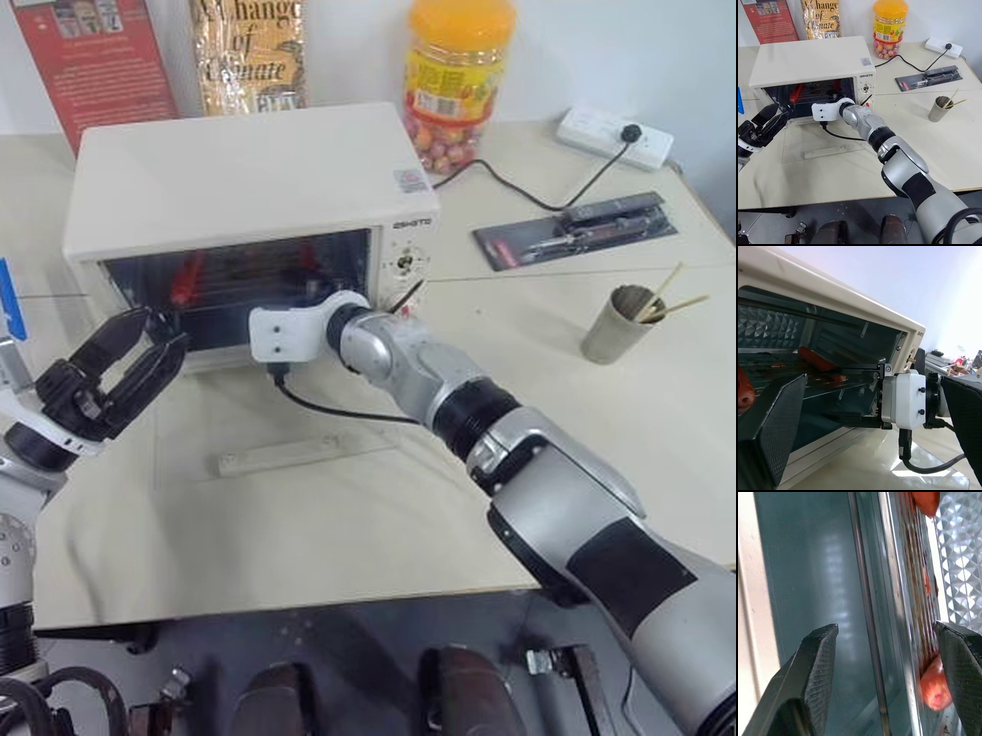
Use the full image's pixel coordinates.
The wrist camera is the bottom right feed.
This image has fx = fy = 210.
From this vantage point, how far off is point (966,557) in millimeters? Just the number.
238
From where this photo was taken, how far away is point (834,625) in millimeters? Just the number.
108
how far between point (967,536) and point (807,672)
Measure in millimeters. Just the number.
245
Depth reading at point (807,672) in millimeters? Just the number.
66
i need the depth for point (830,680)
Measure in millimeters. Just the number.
88
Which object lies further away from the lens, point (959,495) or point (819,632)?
point (959,495)
